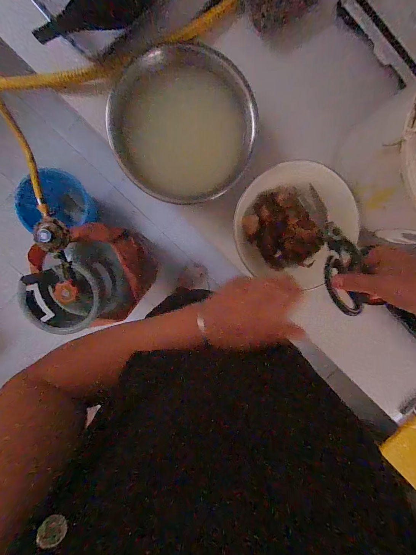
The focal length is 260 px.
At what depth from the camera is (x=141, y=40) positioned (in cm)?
42.0

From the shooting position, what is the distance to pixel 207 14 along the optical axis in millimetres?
419

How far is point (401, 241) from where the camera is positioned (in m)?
0.429

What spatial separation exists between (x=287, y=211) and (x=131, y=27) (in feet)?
1.255

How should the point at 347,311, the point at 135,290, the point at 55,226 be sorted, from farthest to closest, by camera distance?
the point at 135,290 → the point at 55,226 → the point at 347,311

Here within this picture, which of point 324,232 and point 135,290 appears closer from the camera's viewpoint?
point 324,232

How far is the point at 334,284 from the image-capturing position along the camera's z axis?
0.331 metres

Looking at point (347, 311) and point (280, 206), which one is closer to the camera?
point (347, 311)

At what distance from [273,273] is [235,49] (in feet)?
1.257

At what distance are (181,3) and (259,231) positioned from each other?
0.374m

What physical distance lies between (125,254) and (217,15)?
56.4 cm

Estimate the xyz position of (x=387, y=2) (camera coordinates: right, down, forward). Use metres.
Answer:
(0.305, -0.466, 0.443)

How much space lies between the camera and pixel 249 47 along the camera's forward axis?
0.438m

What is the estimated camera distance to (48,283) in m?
0.655

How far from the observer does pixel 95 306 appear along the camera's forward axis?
618 millimetres

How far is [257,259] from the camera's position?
48.2 cm

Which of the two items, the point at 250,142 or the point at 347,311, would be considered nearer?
the point at 347,311

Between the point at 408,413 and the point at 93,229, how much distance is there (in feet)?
2.919

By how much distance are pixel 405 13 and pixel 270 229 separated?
427 mm

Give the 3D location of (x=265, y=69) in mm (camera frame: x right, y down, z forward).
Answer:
(101, -365, 458)

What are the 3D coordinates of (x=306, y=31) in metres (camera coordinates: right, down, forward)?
(0.168, -0.421, 0.446)

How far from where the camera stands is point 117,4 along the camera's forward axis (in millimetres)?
393

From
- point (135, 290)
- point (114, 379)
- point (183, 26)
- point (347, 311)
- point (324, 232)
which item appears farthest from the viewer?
point (135, 290)
